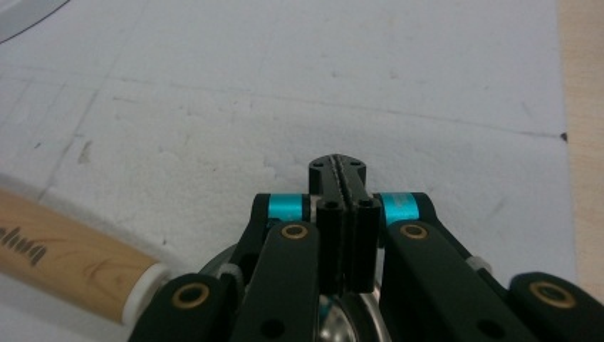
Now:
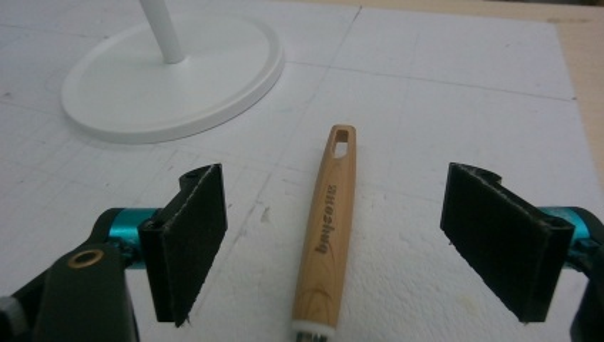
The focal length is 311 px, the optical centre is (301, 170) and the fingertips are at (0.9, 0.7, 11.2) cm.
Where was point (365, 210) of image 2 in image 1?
[221, 127]
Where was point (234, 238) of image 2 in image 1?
[40, 192]
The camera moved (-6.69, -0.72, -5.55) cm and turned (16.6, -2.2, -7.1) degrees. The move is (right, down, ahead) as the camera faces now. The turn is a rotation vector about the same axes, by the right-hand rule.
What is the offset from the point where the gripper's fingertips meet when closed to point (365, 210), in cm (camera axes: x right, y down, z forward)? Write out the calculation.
In image 1: (221, 127)
Lens distortion: small
Without the rotation = (221, 127) rotated by (-16.6, 2.2, 7.1) degrees = (234, 209)
Parallax in x = 234 − 365 = -131 px
Pixels from centre = 234 − 301 = -67 px
Depth = (focal length × move right − pixels from centre × move ahead) / parallax = (311 × (-6.69) − (-67) × (-5.55)) / (-131) = (-2080.59 − 371.85) / (-131) = -2452.44 / (-131) = 18.7 cm
Right of the camera = (x − centre x) × depth / focal length = (365 − 301) × 18.7 / 311 = 3.8 cm
Down from the camera = (y − centre y) × depth / focal length = (210 − 170) × 18.7 / 311 = 2.4 cm
From the fingertips = (right, down, depth) − fingertips = (3.8, 2.4, 18.7) − (0.9, 0.7, 11.2) = (2.9, 1.7, 7.5) cm
Between the fingers? no
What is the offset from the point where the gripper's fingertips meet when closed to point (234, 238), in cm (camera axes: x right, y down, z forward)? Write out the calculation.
In image 1: (40, 192)
Lens distortion: small
Without the rotation = (40, 192) rotated by (-16.6, 2.2, 7.1) degrees = (42, 251)
Parallax in x = 42 − 234 = -192 px
Pixels from centre = 42 − 301 = -259 px
Depth = (focal length × move right − pixels from centre × move ahead) / parallax = (311 × (-6.69) − (-259) × (-5.55)) / (-192) = (-2080.59 − 1437.45) / (-192) = -3518.04 / (-192) = 18.3 cm
Right of the camera = (x − centre x) × depth / focal length = (234 − 301) × 18.3 / 311 = -3.9 cm
Down from the camera = (y − centre y) × depth / focal length = (238 − 170) × 18.3 / 311 = 4.0 cm
From the fingertips = (right, down, depth) − fingertips = (-3.9, 4.0, 18.3) − (0.9, 0.7, 11.2) = (-4.8, 3.3, 7.1) cm
Between the fingers? no
